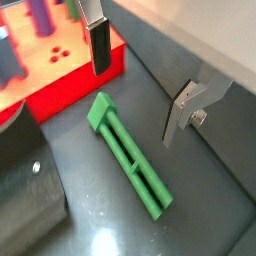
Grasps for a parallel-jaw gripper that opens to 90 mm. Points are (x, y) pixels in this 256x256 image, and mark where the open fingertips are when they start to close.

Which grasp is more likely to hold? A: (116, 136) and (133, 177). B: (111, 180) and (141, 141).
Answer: B

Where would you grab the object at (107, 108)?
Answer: [[111, 169], [137, 144]]

